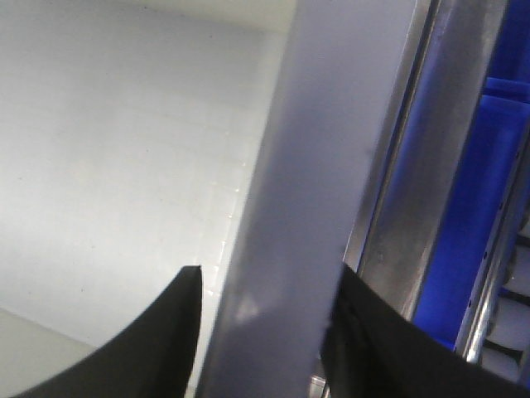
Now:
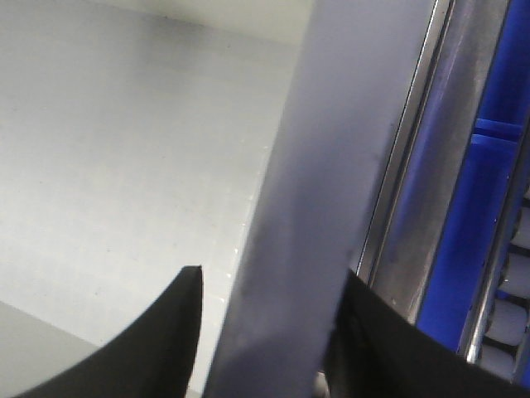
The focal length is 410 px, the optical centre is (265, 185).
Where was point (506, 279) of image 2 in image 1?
[512, 277]
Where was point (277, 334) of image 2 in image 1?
on the gripper
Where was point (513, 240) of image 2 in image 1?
[521, 231]
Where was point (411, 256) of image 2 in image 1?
[403, 257]
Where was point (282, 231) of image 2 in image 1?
moved
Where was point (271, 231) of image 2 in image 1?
moved
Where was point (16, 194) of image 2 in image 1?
out of view
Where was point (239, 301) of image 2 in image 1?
moved
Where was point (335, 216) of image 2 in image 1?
moved
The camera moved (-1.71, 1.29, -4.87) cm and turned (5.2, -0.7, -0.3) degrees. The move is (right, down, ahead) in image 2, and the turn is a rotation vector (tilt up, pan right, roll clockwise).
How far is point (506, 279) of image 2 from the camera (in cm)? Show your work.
Match in image 1: (512, 277)
Lens distortion: small
With the camera's turn undone = (512, 277) rotated by (-5.2, 0.7, 0.3) degrees = (525, 319)
Disparity in y = 319 - 279 = 40 px
Pixels from centre = 319 - 185 = 134 px
Depth = (focal length * move down - pixels from centre * move ahead) / disparity = (410 * 1.29 - 134 * (-4.87)) / 40 = (528.9 - (-652.58)) / 40 = 1181.48 / 40 = 29.5 cm
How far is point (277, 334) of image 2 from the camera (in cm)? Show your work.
Match in image 1: it moves with the camera, so can't triangulate
Estimated depth: about 8.4 cm
